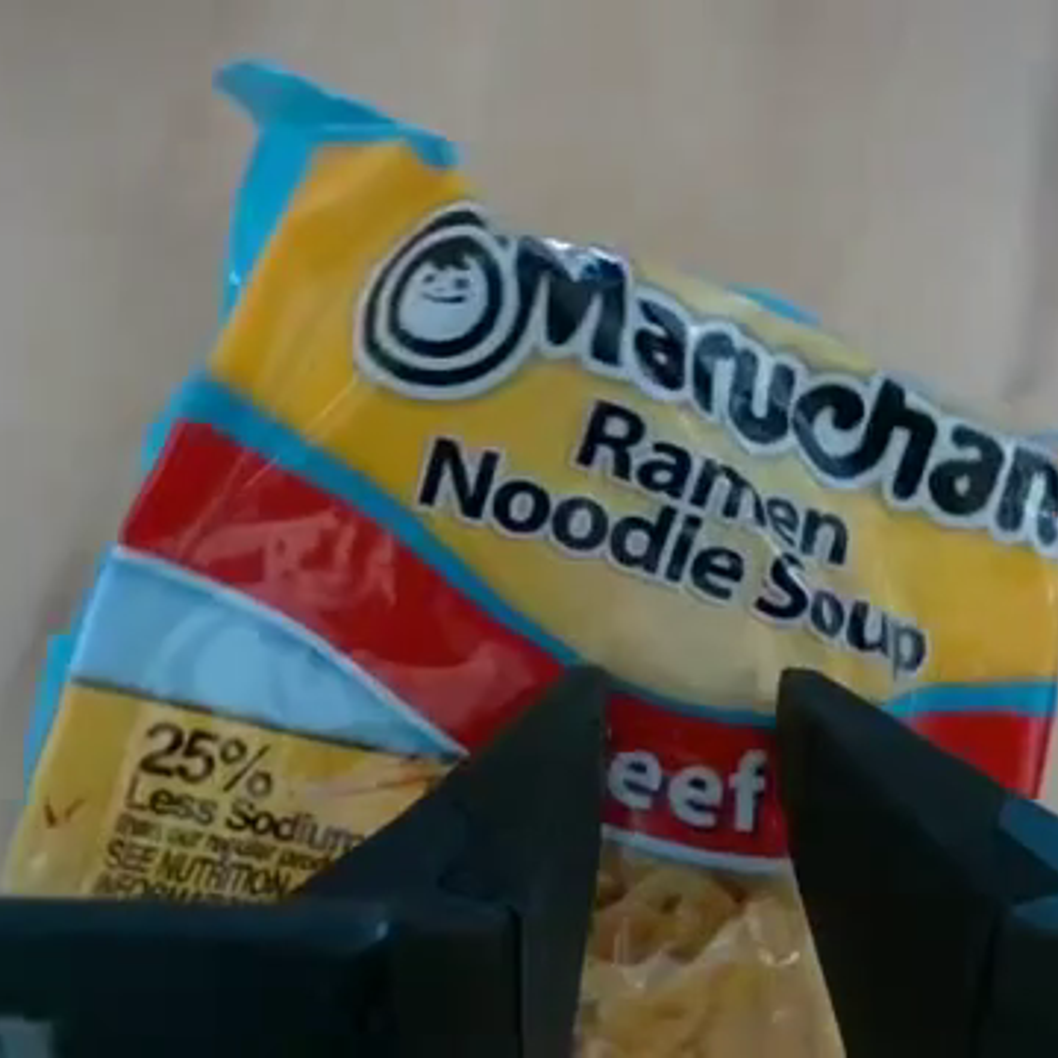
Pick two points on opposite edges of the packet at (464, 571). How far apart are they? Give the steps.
Actual size ≈ 10.3 cm
Edge pixels: (148, 480), (1043, 739)
Size in the image = √((1043 - 148)² + (739 - 480)²) = 932 px
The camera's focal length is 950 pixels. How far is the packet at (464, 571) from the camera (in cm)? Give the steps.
Distance from the camera = focal length × actual size / size in the image = 950 × 10.3 / 932 = 10.5 cm
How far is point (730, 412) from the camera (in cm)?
10.4
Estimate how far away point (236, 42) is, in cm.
14.2
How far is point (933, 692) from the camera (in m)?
0.108
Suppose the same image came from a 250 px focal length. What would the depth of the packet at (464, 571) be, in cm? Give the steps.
Distance from the camera = focal length × actual size / size in the image = 250 × 10.3 / 932 = 2.8 cm
